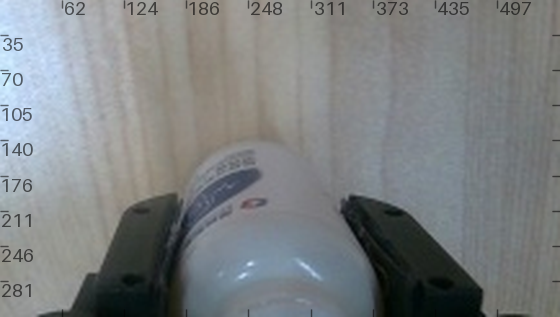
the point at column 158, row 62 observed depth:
11.7 cm
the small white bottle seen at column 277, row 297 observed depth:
7.1 cm
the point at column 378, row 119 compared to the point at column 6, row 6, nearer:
the point at column 6, row 6
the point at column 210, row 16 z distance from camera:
11.7 cm
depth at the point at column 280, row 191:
8.7 cm
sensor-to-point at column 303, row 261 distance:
7.6 cm
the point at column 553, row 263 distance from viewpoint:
15.2 cm
